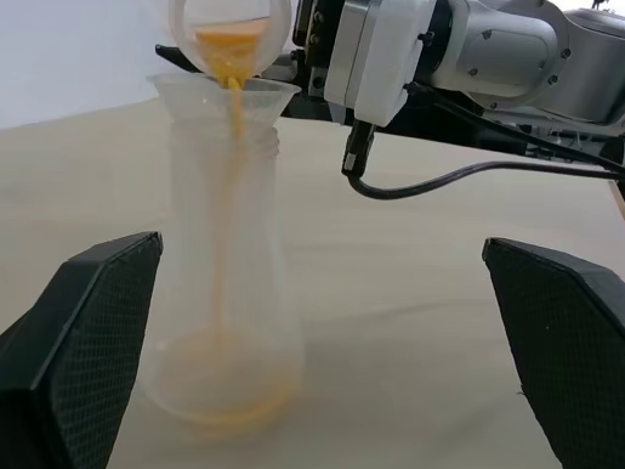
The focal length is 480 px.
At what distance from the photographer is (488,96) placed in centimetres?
25.6

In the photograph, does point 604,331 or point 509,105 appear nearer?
point 604,331

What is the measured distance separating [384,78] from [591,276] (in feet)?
0.43

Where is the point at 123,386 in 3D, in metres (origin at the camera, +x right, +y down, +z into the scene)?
(-0.031, 0.025, 0.077)

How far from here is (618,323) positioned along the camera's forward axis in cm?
6.6

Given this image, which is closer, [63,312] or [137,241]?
[63,312]

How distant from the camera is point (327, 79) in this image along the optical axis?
194 mm

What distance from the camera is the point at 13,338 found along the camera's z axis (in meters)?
0.06

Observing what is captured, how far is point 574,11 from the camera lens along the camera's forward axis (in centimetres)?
24.9

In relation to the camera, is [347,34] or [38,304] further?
[347,34]

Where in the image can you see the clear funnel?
(221,91)

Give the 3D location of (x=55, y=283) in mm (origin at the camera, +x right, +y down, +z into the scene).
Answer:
(-38, 7, 69)

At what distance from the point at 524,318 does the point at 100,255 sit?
0.245 ft

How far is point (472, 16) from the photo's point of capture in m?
0.22

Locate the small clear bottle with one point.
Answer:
[221,293]

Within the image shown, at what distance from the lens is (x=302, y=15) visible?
0.20 metres

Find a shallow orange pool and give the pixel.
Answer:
[221, 386]

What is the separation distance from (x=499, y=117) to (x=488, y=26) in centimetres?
6.6

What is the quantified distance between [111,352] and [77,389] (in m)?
0.01

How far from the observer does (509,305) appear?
0.310 feet
